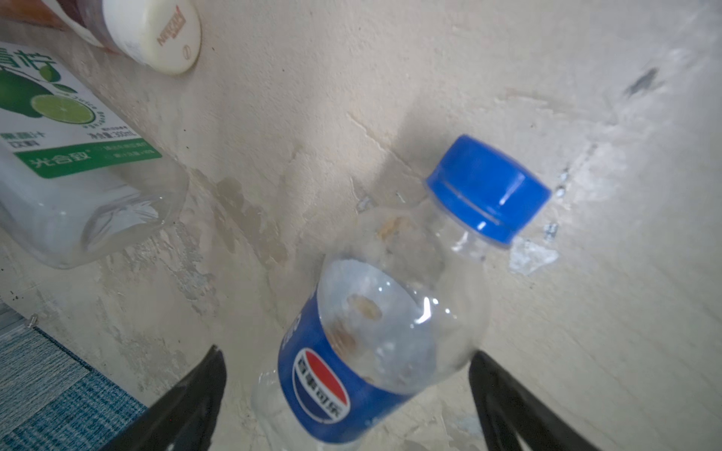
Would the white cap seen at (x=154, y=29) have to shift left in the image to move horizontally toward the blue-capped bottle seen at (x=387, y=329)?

No.

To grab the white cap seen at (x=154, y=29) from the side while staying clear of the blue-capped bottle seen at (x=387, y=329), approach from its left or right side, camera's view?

Left.

